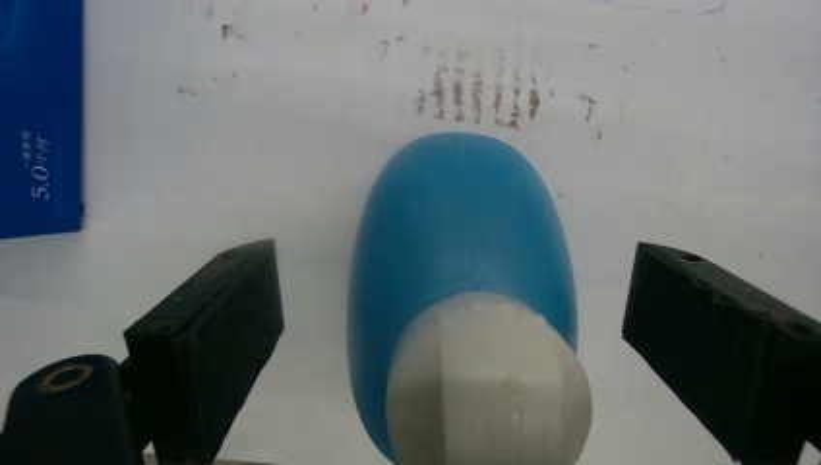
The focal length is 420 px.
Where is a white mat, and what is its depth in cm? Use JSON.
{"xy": [678, 146], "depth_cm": 25.2}
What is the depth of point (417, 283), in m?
0.080
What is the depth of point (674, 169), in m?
0.253
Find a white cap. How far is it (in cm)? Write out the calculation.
Position in the image: (490, 382)
Edges: (390, 378), (585, 378)
Span in pixels = 585 - 390 = 195 px
Real span ≈ 2.9 cm
Distance from the camera = focal length · real span / span in pixels = 420 · 2.9 / 195 = 6.2 cm
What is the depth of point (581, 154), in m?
0.251
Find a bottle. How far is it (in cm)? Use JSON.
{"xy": [463, 281], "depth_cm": 7.8}
